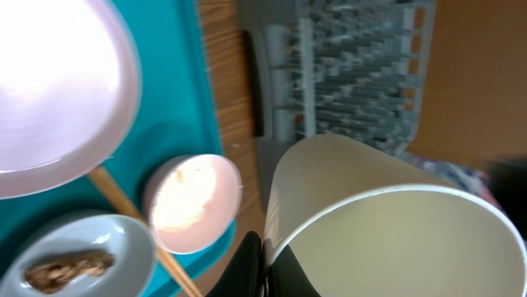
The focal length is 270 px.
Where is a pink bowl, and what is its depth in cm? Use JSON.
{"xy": [187, 240], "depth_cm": 32.8}
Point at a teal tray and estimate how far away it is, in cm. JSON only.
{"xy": [174, 129], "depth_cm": 31.4}
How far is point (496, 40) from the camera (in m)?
0.64
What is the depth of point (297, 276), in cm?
6.3
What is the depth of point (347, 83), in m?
0.54
